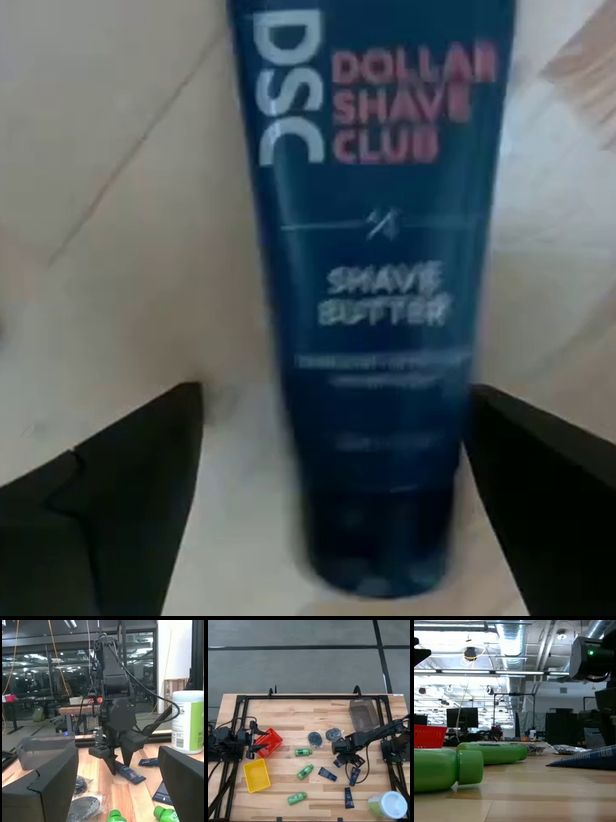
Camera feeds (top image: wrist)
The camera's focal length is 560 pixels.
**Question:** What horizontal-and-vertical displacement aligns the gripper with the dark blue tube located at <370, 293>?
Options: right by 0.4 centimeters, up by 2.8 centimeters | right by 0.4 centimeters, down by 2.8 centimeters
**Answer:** right by 0.4 centimeters, up by 2.8 centimeters

